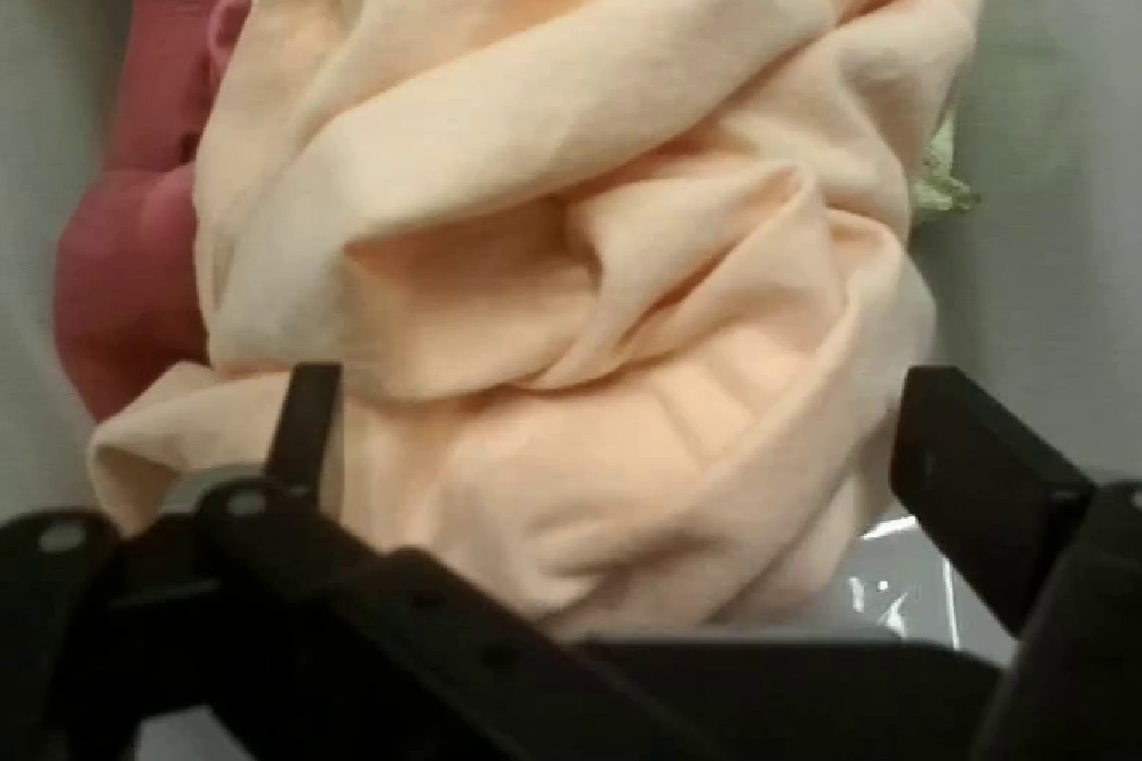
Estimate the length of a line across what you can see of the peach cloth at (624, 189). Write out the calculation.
Physical span ≈ 13.3 cm
Edges: (220, 93), (908, 258)
Span in pixels = √((908 − 220)² + (258 − 93)²) = 708 px
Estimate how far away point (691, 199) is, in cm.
16.4
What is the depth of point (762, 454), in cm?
15.6
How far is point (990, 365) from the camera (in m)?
0.30
